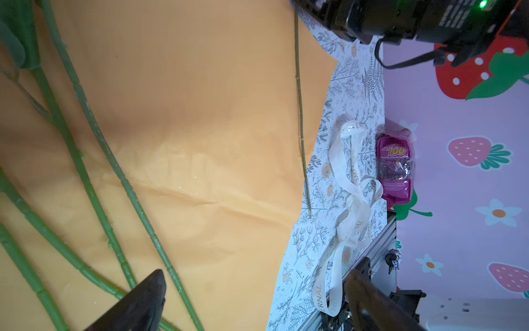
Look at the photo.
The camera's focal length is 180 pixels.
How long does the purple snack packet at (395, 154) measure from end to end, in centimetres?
16.6 centimetres
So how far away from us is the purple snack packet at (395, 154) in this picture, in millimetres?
423 millimetres
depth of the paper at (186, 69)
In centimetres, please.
18.1 centimetres
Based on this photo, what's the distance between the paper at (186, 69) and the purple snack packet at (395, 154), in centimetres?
46.1 centimetres
